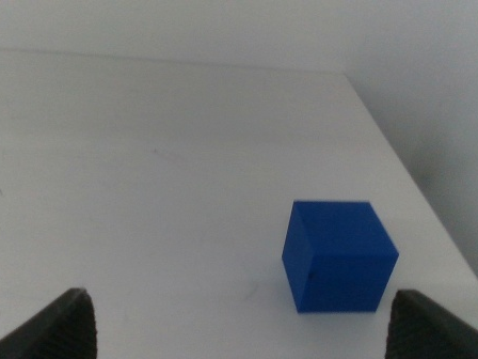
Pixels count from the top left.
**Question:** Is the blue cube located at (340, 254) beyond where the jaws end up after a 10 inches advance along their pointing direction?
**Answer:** no

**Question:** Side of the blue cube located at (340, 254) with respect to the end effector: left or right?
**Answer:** Right for the blue cube located at (340, 254).

